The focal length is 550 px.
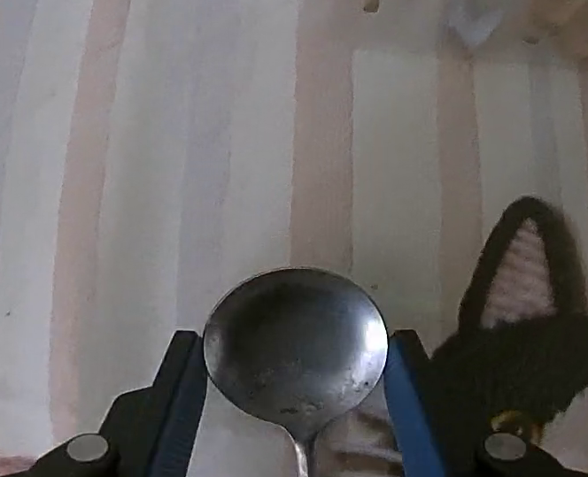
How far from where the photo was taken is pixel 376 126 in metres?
0.140

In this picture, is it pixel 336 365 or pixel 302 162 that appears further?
pixel 302 162

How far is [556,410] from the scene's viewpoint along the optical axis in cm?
12.9

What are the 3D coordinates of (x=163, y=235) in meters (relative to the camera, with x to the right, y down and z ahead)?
(-0.034, 0.000, 0.139)

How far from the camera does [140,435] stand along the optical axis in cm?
8.0

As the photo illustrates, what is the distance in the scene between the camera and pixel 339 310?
11.5 cm

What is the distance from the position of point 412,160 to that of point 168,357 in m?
0.079

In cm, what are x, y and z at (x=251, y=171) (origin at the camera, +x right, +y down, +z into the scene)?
(-1.1, -1.7, 14.1)

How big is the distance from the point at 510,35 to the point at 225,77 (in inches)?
3.16

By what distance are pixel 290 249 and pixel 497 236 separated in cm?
5.4

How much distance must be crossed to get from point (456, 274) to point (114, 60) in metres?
0.112

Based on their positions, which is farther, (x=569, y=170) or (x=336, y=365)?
(x=569, y=170)

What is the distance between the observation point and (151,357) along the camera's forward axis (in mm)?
135

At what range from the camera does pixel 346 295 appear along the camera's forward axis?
0.379ft

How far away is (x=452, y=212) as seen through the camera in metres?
0.137

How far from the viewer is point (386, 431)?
131 millimetres

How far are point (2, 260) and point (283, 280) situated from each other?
8.6cm

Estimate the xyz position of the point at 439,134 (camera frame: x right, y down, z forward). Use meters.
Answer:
(0.039, -0.027, 0.139)

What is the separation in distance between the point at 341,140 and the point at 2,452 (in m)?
0.133

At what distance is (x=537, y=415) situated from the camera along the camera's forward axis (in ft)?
0.425
